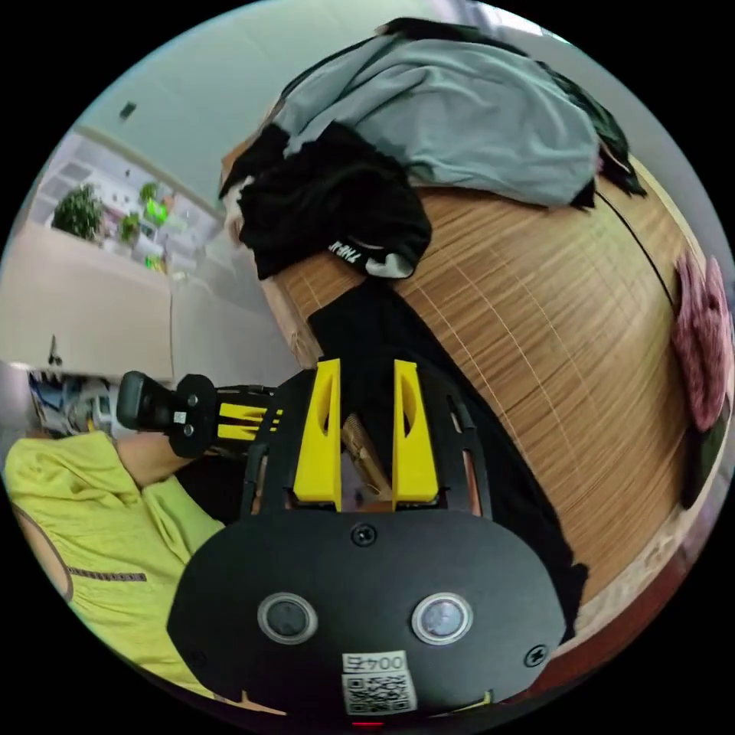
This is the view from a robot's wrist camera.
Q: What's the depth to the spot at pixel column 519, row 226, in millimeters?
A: 288 mm.
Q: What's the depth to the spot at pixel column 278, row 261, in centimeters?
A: 38 cm.
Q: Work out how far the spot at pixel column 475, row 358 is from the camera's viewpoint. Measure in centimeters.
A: 29 cm.
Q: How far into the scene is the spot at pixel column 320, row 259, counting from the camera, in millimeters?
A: 371 mm.
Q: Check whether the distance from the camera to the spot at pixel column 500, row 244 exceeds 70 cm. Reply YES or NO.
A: NO.
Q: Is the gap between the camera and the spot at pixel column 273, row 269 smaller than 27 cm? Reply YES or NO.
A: NO.
